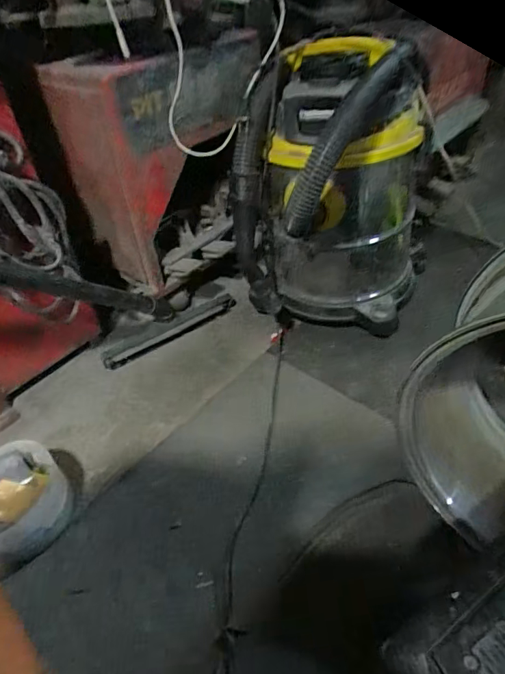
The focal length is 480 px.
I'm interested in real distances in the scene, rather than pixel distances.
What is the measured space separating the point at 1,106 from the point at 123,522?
0.651 m

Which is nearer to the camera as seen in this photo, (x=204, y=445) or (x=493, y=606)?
(x=493, y=606)

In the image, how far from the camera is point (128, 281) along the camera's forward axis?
1.047 m

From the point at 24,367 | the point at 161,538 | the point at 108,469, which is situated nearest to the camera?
the point at 161,538

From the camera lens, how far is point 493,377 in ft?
2.884

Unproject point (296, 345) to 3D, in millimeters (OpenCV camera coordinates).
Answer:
(87, 17, 939)

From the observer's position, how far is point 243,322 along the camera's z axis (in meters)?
1.025

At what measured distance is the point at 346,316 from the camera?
36.55 inches

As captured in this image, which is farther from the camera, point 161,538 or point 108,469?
point 108,469

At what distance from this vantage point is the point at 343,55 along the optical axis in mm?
701

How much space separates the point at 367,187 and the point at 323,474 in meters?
0.465

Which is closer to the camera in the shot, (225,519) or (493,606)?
(493,606)

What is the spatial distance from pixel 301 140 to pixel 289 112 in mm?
47

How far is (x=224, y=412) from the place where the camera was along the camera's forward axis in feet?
2.813

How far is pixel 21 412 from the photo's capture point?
91.7 cm

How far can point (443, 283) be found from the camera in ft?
3.090

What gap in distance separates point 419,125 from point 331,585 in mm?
681

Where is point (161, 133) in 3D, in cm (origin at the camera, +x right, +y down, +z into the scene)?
(-15.2, -34.2, 79.9)

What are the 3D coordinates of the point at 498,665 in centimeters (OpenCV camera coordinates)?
(18.8, 25.1, 36.4)

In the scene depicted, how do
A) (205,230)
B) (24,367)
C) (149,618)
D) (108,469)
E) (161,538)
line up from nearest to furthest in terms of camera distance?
(149,618) < (161,538) < (108,469) < (24,367) < (205,230)

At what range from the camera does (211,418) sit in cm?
85.2

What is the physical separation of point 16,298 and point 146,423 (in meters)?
0.303

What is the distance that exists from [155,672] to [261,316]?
649 mm
